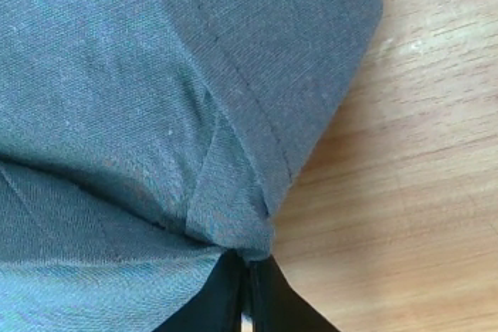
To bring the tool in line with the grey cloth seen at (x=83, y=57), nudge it left.
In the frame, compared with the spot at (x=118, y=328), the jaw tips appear higher.
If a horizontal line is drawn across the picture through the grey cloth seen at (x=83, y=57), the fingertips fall below it.
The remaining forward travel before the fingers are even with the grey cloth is 1.0 in.
